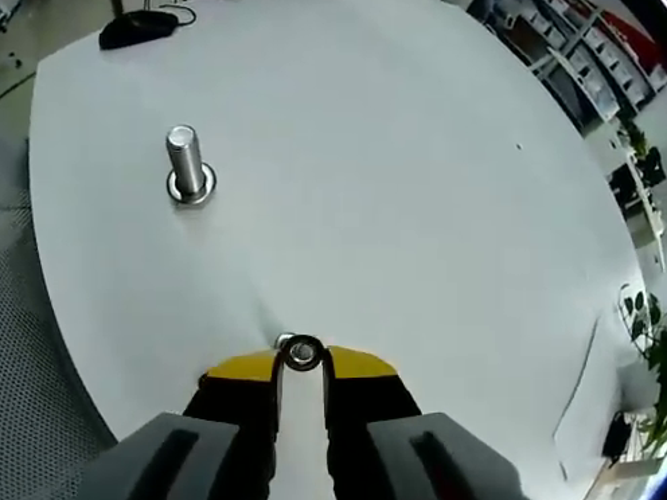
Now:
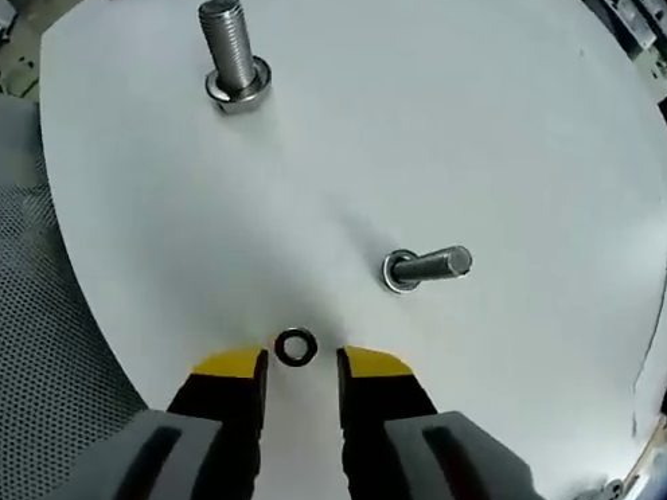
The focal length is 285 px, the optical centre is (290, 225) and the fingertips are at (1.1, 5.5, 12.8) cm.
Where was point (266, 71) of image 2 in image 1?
[213, 179]
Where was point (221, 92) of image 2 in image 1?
[177, 191]
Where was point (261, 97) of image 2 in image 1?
[208, 198]
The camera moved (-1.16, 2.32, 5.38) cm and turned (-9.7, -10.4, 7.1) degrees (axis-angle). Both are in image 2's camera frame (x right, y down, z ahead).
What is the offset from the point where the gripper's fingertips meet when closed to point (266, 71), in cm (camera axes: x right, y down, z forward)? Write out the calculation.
Same point in image 1: (213, 179)
Lens distortion: too large to triangulate
Depth ≈ 13.7 cm
Right of the camera ≈ -1.3 cm
Down from the camera ≈ -8.2 cm
From the fingertips = (right, down, depth) − fingertips = (-1.3, -8.2, 13.7) − (1.1, 5.5, 12.8) = (-2.4, -13.7, 0.9) cm
Is that point where the fingertips would close? no
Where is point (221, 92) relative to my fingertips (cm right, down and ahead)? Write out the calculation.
Same point in image 1: (177, 191)
Lens distortion: too large to triangulate
Depth ≈ 13.7 cm
Right of the camera ≈ -3.7 cm
Down from the camera ≈ -7.1 cm
From the fingertips = (right, down, depth) − fingertips = (-3.7, -7.1, 13.7) − (1.1, 5.5, 12.8) = (-4.8, -12.6, 0.9) cm
Is that point where the fingertips would close? no
